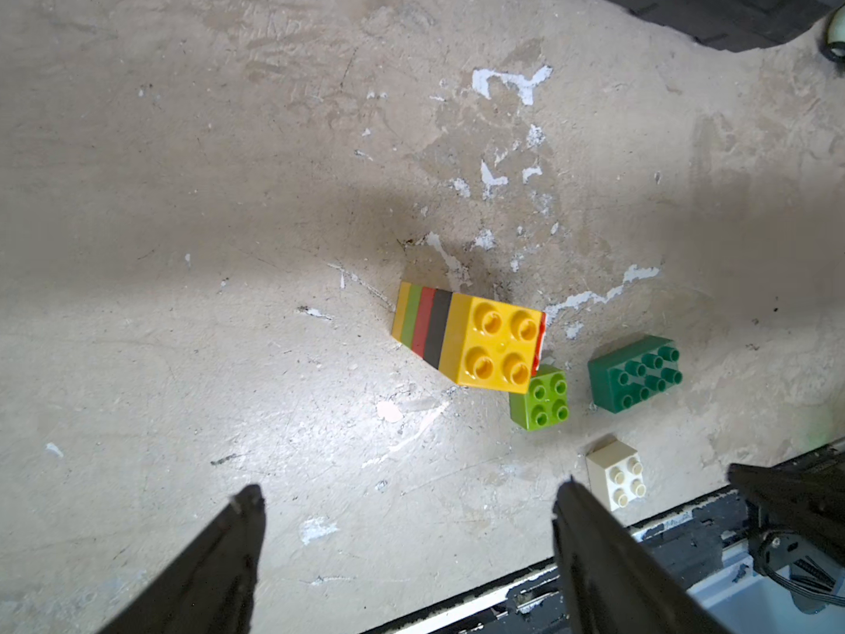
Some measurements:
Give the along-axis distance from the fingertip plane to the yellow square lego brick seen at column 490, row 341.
Approx. 6.2 cm.
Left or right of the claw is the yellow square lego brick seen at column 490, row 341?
Right.
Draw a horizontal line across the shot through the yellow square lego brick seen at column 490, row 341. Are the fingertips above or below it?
Below.
